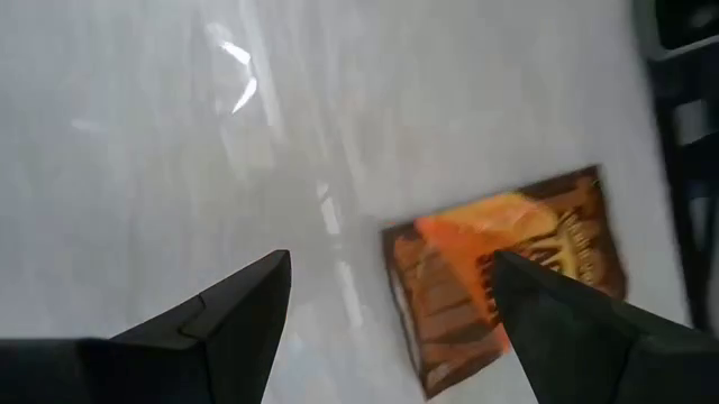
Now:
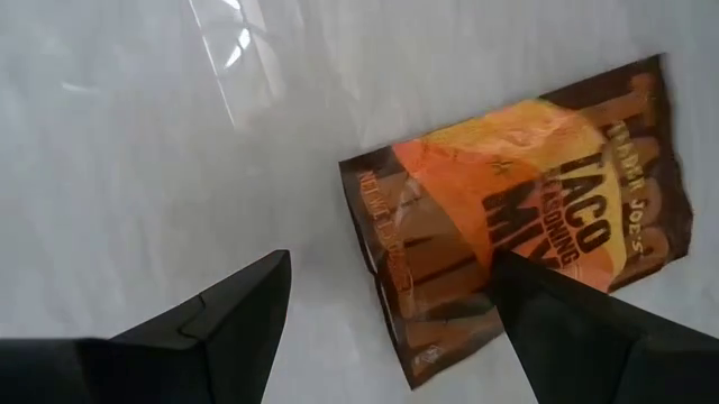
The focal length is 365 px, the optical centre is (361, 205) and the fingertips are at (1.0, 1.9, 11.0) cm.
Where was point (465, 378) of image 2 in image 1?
[470, 392]
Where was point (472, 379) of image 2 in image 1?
[476, 393]
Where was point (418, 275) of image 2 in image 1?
[432, 309]
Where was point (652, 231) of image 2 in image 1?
[599, 288]
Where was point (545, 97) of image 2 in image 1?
[520, 189]
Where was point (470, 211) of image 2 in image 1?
[468, 266]
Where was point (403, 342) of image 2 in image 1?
[420, 360]
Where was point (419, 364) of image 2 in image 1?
[432, 379]
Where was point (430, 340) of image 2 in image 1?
[441, 358]
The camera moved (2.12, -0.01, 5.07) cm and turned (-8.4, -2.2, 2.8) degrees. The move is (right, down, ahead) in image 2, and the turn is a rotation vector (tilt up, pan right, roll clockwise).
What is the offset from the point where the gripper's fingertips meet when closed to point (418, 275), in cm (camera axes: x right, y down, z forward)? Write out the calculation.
Same point in image 1: (432, 309)
Lens distortion: small
With the camera's turn undone = (432, 309) rotated by (8.4, 2.2, -2.8) degrees = (448, 250)
Parallax in x = 448 - 418 = 30 px
Pixels from centre = 448 - 361 = 87 px
Depth = (focal length * move right - pixels from centre * move ahead) / parallax = (365 * 2.12 - 87 * 5.07) / 30 = (773.8 - 441.09) / 30 = 332.71 / 30 = 11.1 cm
Right of the camera = (x - centre x) * depth / focal length = (418 - 361) * 11.1 / 365 = 1.7 cm
Down from the camera = (y - centre y) * depth / focal length = (275 - 205) * 11.1 / 365 = 2.1 cm
From the fingertips = (right, down, depth) - fingertips = (1.7, 2.1, 11.1) - (1.0, 1.9, 11.0) = (0.7, 0.2, 0.1) cm
Between the fingers? yes
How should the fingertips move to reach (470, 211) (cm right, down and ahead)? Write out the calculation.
Same point in image 1: (468, 266)
Lens distortion: small
With the camera's turn undone = (468, 266) rotated by (8.4, 2.2, -2.8) degrees = (484, 207)
Parallax in x = 484 - 470 = 14 px
Pixels from centre = 484 - 361 = 123 px
Depth = (focal length * move right - pixels from centre * move ahead) / parallax = (365 * 2.12 - 123 * 5.07) / 14 = (773.8 - 623.61) / 14 = 150.19 / 14 = 10.7 cm
Right of the camera = (x - centre x) * depth / focal length = (470 - 361) * 10.7 / 365 = 3.2 cm
Down from the camera = (y - centre y) * depth / focal length = (211 - 205) * 10.7 / 365 = 0.2 cm
From the fingertips = (right, down, depth) - fingertips = (3.2, 0.2, 10.7) - (1.0, 1.9, 11.0) = (2.2, -1.7, -0.3) cm
Between the fingers? maybe
